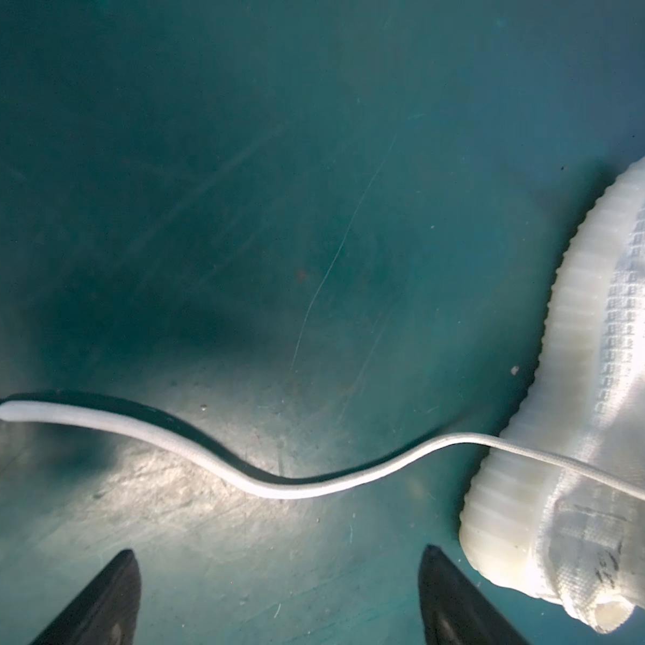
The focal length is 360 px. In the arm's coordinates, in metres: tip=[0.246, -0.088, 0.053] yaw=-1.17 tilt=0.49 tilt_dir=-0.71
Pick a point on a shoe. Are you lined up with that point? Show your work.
Shoe: pixel (606, 391)
Where the gripper would land: (221, 466)
Gap right in the picture: about 0.174 m
Gap up in the picture: about 0.012 m
Picture right, in the arm's axes = (cos(yaw), sin(yaw)) = (cos(-1.17), sin(-1.17)) = (0.390, -0.921)
Picture up, in the arm's axes = (-sin(yaw), cos(yaw)) = (0.921, 0.390)
Move = gap right * picture right + gap up * picture up = 0.174 * (0.390, -0.921) + 0.012 * (0.921, 0.390) = (0.079, -0.156) m
New position = tip + move = (0.246, -0.088) + (0.079, -0.156) = (0.325, -0.244) m
Distance to move = sqrt(0.079^2 + (-0.156)^2) = 0.175 m
Lined up (within 0.02 m)? 0.175 >= 0.02, so no
